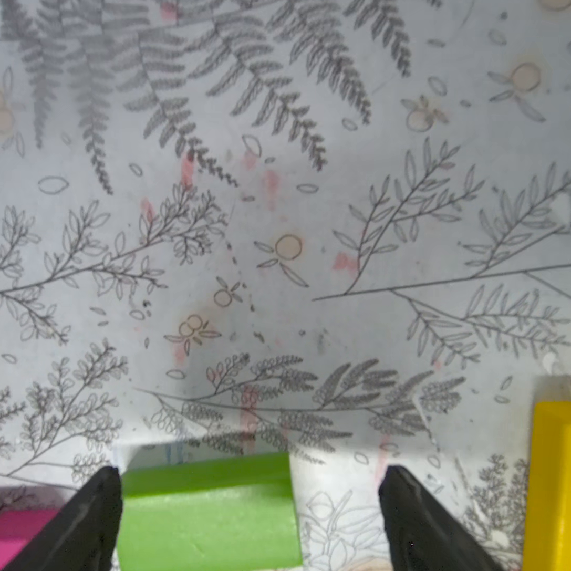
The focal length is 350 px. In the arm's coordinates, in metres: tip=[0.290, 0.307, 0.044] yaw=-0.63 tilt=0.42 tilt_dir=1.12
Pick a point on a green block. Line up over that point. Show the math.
Green block: at (209, 519)
Going straight down, the gripper lands at: (260, 431)
Offset right in the picture ≈ -0.015 m
Offset up in the picture ≈ -0.021 m
Picture right, in the arm's axes = (cos(yaw), sin(yaw)) = (cos(-0.63), sin(-0.63)) = (0.808, -0.589)
Picture up, in the arm's axes = (-sin(yaw), cos(yaw)) = (0.589, 0.808)
Move = offset right × picture right + offset up × picture up = -0.015 × (0.808, -0.589) + (-0.021) × (0.589, 0.808) = (-0.024, -0.008) m
Target = tip + move = (0.290, 0.307) + (-0.024, -0.008) = (0.266, 0.299) m
Distance to move = √((-0.024)² + (-0.008)²) = 0.025 m
Lined up before moving (within 0.02 m)? 0.025 ≥ 0.02, so no
